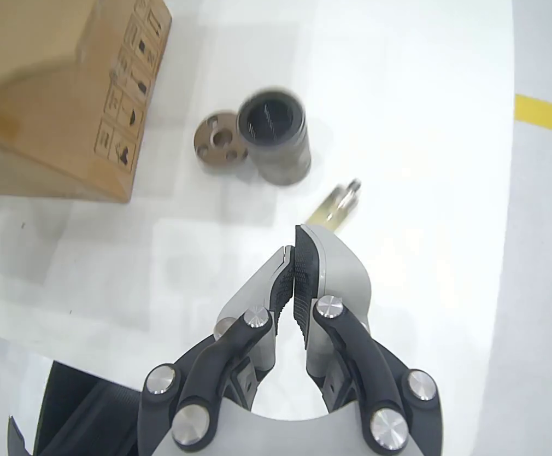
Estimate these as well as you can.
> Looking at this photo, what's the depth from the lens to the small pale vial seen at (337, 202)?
I'd estimate 234 mm.
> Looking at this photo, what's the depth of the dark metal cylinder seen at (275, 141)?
I'd estimate 194 mm.
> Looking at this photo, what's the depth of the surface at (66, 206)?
I'd estimate 316 mm.
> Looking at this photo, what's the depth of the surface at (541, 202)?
I'd estimate 745 mm.
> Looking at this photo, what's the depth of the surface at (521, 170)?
I'd estimate 774 mm.
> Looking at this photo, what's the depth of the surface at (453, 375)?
I'd estimate 203 mm.
